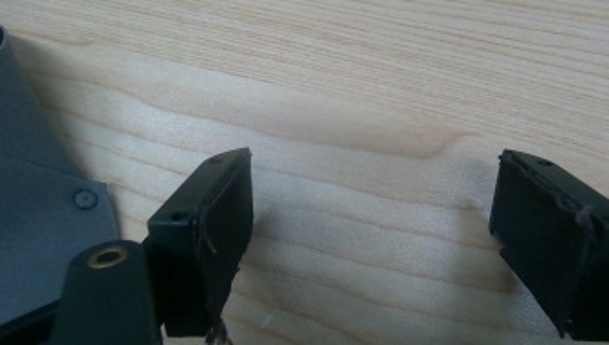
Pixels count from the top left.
distance from camera to the visor near <6, 195>?

10.9 cm

Estimate the distance between the camera and the spot at pixel <517, 89>.

12.6 cm

What's the depth to the spot at pixel <234, 89>?

13.3 cm

Looking at this photo, what's the depth of the spot at pixel <58, 262>?

10.7 cm

how far away is the spot at pixel <154, 239> from the camera in this shot

6.6 cm

Is the spot at pixel <553, 154> out past 20 cm from the camera?

nope

how far away is the spot at pixel <436, 273> from the camera in this shot

10.1 cm

depth of the spot at pixel <470, 129>

12.0 cm

